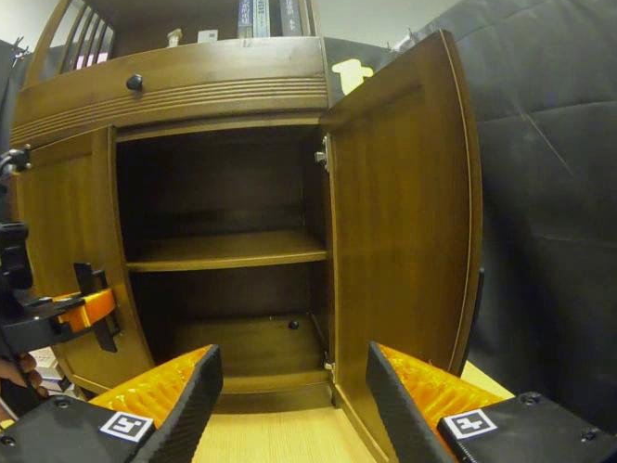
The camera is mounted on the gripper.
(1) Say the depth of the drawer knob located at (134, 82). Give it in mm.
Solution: That's 328 mm.
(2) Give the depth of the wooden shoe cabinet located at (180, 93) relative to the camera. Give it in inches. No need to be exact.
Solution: It's about 14 in away.
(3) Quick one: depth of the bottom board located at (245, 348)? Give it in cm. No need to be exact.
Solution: That's 67 cm.
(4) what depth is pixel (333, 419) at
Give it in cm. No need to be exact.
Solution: 49 cm or so.
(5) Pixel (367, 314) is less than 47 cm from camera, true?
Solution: Yes
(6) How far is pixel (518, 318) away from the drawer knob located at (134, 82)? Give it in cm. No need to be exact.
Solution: Approximately 117 cm.
